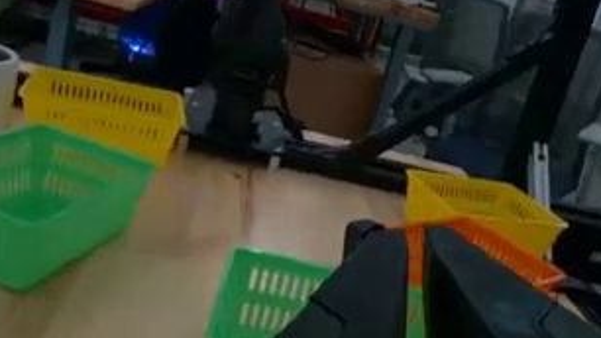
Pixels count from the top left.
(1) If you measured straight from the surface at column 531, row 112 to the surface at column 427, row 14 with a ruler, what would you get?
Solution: They're about 1.486 metres apart.
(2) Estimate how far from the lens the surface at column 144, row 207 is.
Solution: About 0.581 metres from the camera.
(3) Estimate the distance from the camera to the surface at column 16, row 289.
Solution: The surface at column 16, row 289 sits about 0.424 metres away.
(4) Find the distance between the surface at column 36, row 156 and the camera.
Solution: Its depth is about 0.548 metres.
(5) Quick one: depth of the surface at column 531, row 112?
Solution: Somewhere near 0.773 metres.
